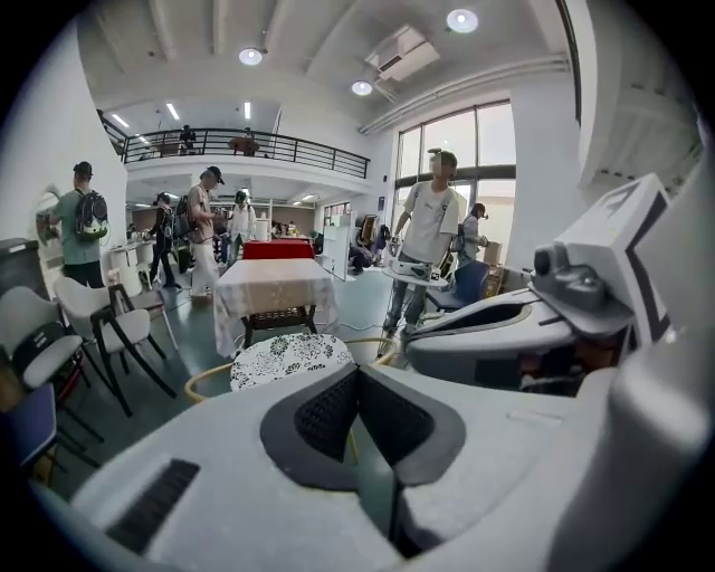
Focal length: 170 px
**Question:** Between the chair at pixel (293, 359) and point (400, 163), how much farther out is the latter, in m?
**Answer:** 3.88

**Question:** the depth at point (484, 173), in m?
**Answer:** 2.66

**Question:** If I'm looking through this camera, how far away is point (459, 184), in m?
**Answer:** 3.20

